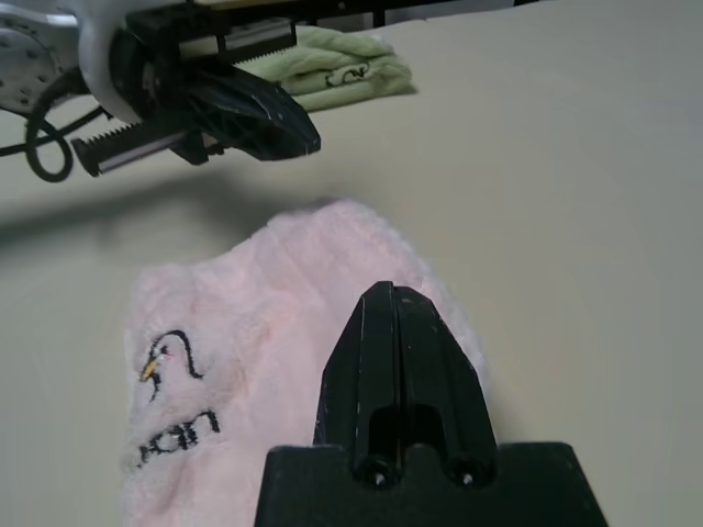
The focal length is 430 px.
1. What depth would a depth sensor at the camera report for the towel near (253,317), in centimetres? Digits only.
15.6
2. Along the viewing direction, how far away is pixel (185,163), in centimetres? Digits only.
34.1
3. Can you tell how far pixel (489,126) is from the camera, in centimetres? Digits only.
37.7
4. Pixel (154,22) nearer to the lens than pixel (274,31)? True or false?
True.
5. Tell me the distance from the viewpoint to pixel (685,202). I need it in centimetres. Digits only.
28.1
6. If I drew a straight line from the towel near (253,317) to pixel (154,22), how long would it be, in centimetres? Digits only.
13.7
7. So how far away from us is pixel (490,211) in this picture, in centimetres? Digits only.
27.7
